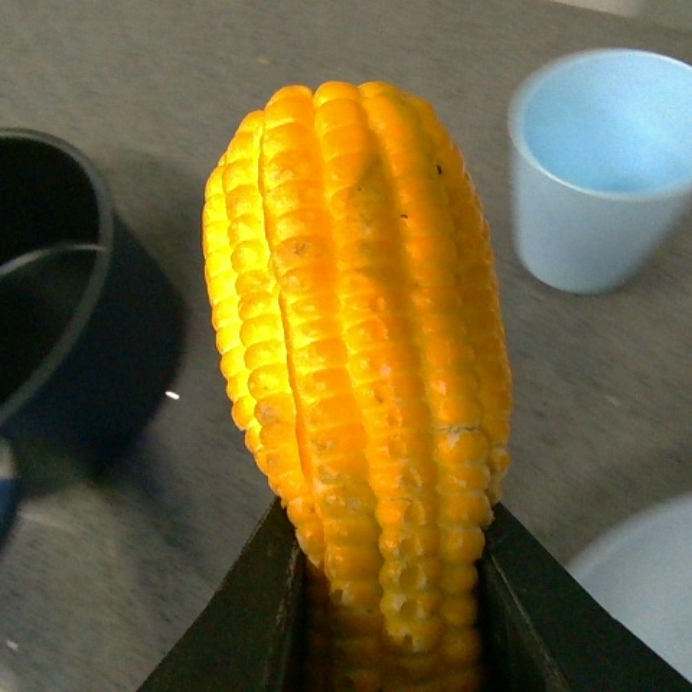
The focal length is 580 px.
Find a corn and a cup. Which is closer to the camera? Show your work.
Corn: pixel (351, 274), depth ≈ 7.5 cm
Cup: pixel (623, 133), depth ≈ 24.6 cm
Comparison: 7.5 < 24.6
Answer: corn
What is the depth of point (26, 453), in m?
0.224
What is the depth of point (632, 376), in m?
0.256
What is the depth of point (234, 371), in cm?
8.5
